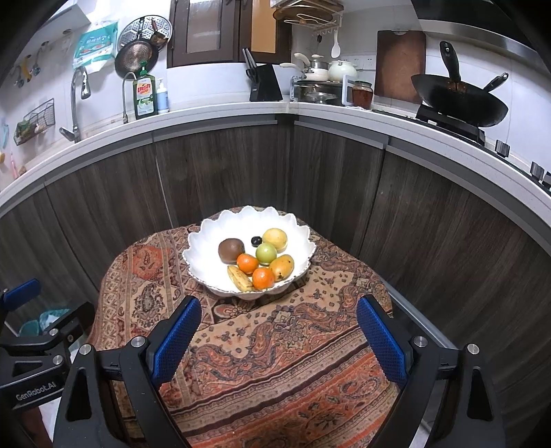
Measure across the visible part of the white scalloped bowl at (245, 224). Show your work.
Actual size ≈ 27.2 cm
Opposite edges: (188, 268), (309, 236)
Apparent size = √((309 − 188)² + (268 − 236)²) = 125 px
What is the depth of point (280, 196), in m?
0.816
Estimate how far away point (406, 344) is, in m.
0.067
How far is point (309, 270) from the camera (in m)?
0.466
